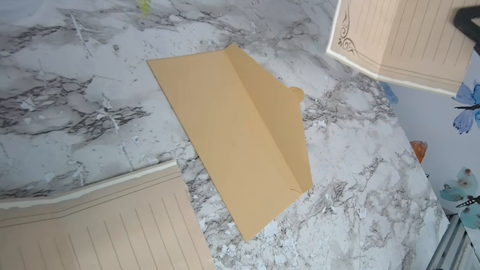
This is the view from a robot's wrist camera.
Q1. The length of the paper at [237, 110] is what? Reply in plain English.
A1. Estimated 22.0 cm.

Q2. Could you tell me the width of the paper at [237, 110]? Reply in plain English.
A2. 15.1 cm or so.

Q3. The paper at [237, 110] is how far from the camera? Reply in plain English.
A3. Maybe 34.2 cm.

